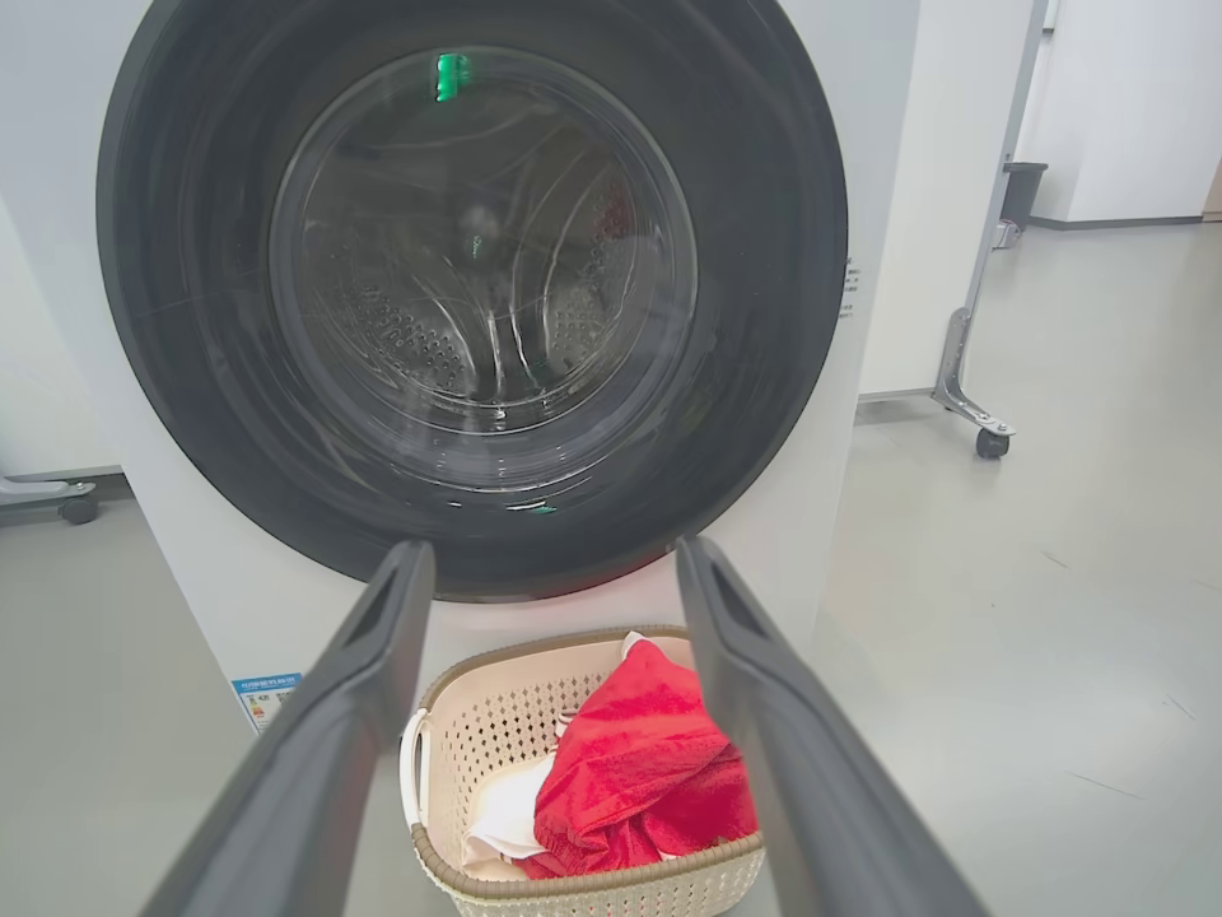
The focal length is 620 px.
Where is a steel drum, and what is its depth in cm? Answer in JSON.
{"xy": [480, 305], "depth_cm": 46.3}
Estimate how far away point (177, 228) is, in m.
0.365
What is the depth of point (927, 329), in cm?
110.4
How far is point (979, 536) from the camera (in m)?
0.863
